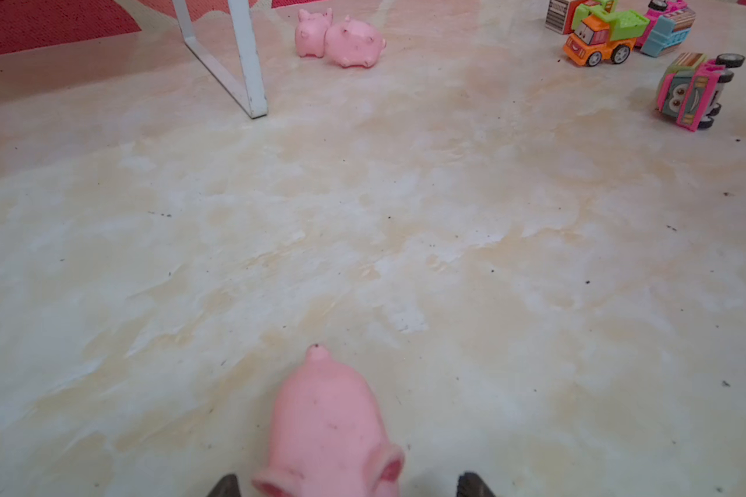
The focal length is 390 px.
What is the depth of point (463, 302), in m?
0.15
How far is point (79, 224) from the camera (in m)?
0.20
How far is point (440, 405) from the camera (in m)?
0.12
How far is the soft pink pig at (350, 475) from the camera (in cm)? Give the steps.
Physical size ~ 3.0 cm
Edges: (269, 453), (398, 489)
Apparent size = sqrt((398 - 269)**2 + (489 - 453)**2) = 134 px
Depth = focal length * physical size / apparent size = 390 * 3.0 / 134 = 8.7 cm
